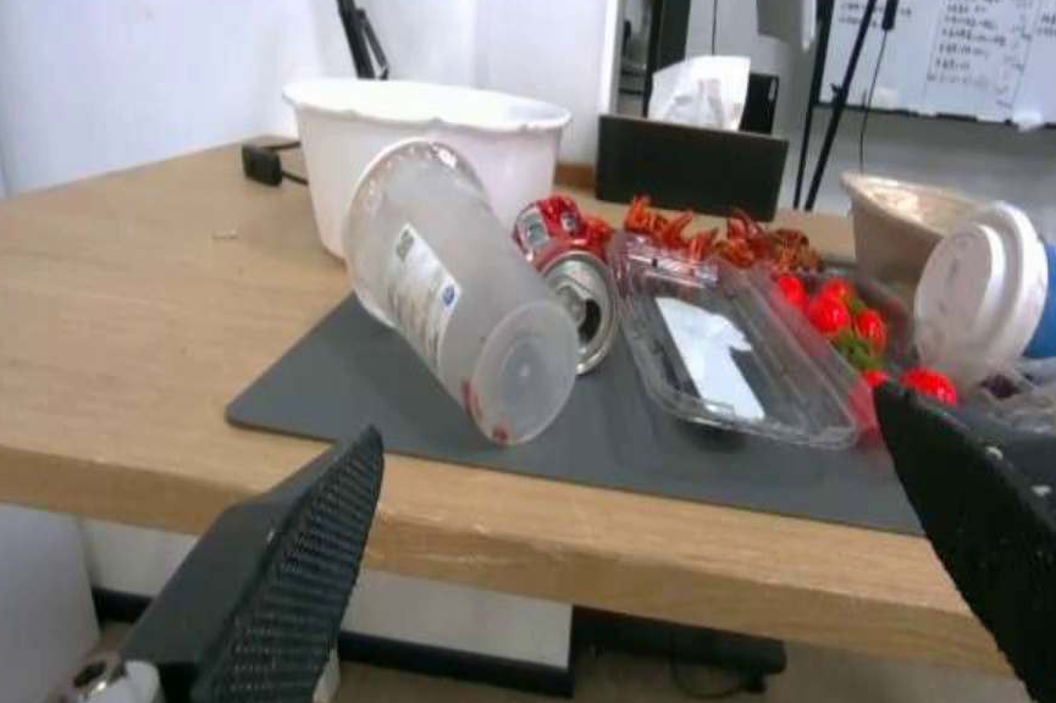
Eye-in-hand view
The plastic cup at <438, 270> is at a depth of 26 cm.
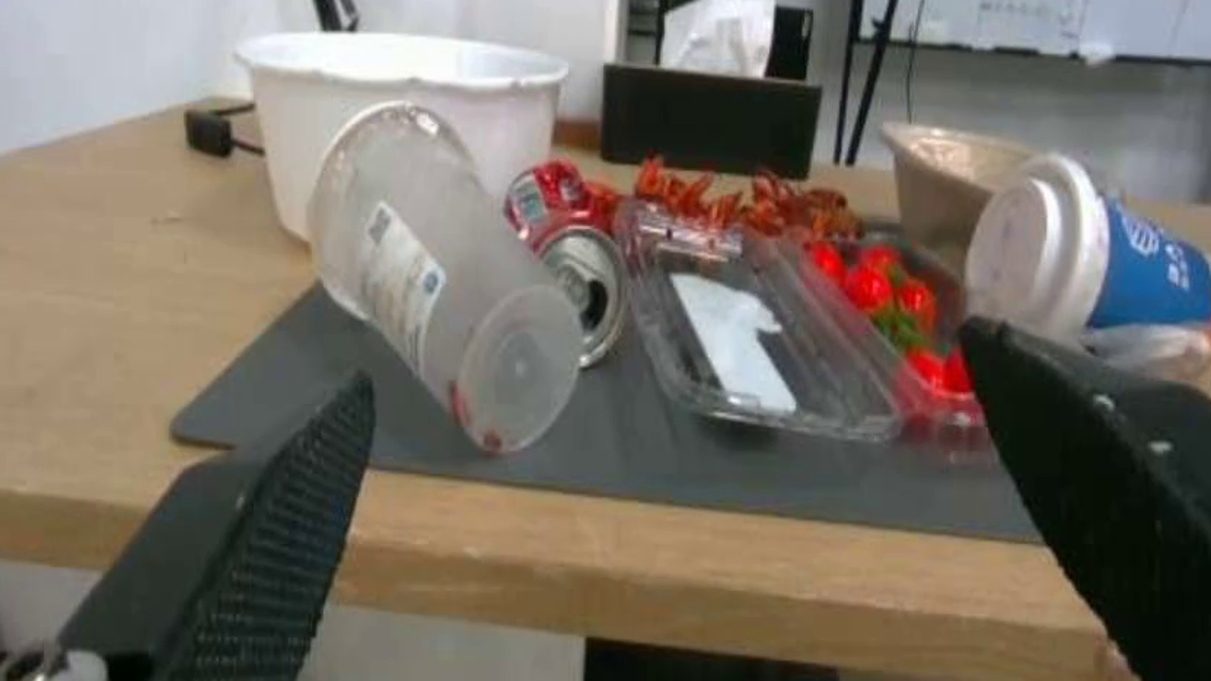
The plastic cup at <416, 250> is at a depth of 28 cm.
